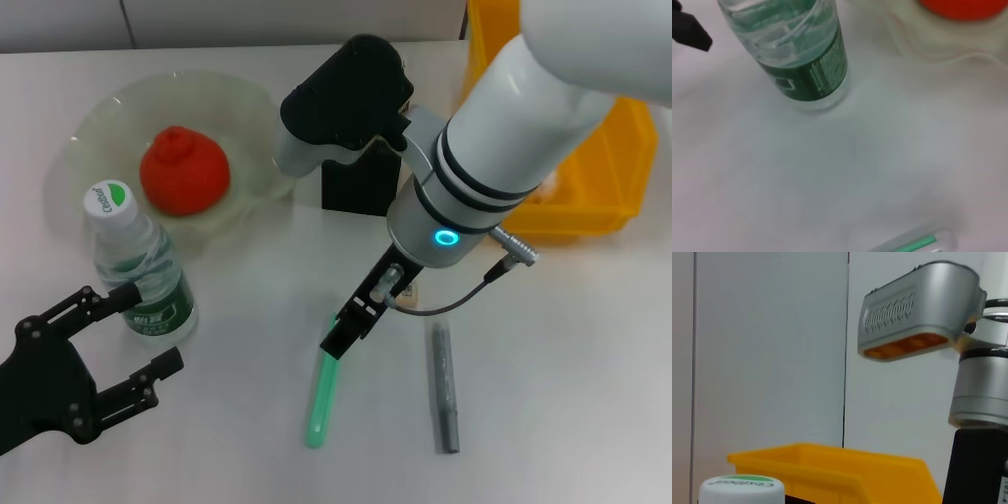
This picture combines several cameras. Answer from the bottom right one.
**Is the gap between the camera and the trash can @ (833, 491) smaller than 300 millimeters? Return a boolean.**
False

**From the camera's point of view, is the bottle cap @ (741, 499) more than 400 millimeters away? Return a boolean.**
False

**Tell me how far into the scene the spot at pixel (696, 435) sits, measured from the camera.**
671 millimeters.

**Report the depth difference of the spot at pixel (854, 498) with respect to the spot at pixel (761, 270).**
-287 millimeters.

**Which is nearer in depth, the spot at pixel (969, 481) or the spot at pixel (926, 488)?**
The spot at pixel (969, 481).

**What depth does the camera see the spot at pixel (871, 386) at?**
988 millimeters.

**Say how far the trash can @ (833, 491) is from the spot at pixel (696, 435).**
247 millimeters.

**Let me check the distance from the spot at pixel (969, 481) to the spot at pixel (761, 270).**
524 millimeters.

